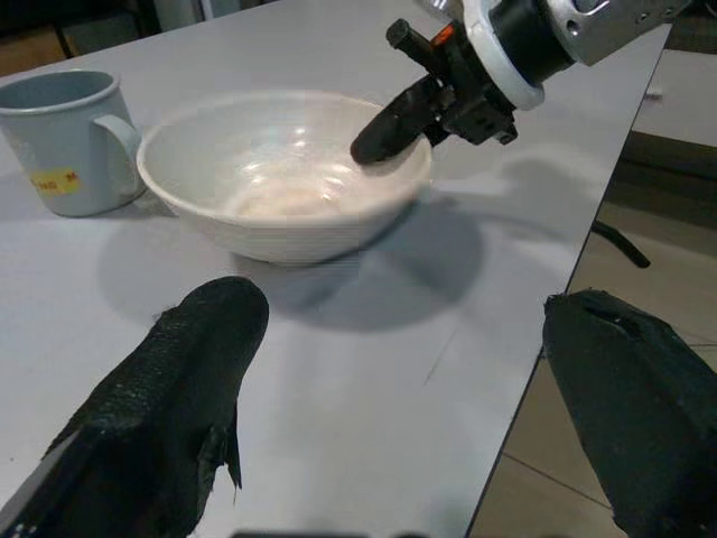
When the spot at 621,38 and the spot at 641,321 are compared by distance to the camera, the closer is the spot at 641,321.
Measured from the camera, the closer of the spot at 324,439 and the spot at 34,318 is the spot at 324,439.
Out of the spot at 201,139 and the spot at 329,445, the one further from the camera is the spot at 201,139.
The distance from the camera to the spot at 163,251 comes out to 11.5 in.
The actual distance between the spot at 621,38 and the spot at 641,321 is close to 7.6 in.
